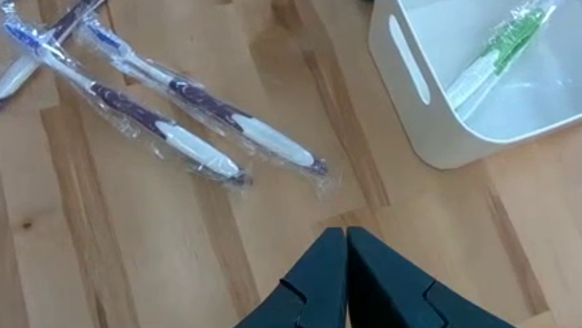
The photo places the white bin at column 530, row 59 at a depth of 321 mm.
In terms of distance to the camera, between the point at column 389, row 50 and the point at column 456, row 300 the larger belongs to the point at column 389, row 50.
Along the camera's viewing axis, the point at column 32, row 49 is 294 mm out.
